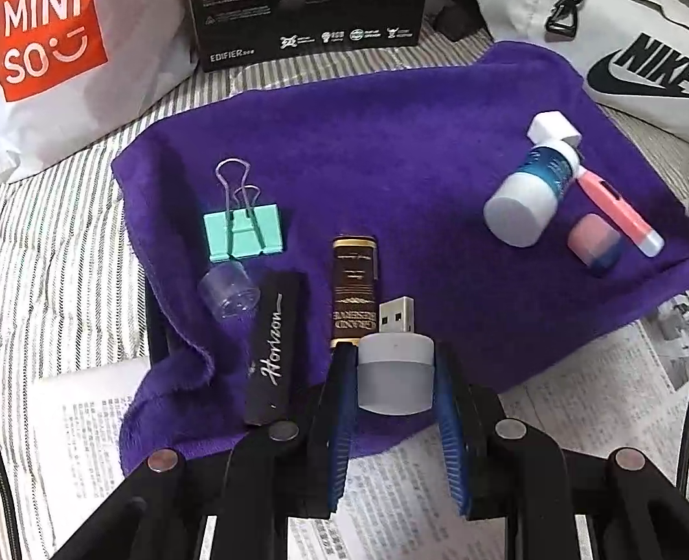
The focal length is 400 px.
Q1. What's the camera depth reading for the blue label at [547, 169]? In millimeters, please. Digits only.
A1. 206

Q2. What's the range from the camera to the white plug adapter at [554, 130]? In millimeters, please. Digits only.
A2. 240

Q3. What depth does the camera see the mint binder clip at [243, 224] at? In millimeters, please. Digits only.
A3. 210

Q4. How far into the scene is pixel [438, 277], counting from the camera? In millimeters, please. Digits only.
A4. 213

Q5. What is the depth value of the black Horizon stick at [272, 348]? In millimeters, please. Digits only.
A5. 179

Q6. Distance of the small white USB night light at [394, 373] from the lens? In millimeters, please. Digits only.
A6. 110

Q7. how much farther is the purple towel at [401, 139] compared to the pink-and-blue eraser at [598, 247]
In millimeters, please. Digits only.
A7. 62

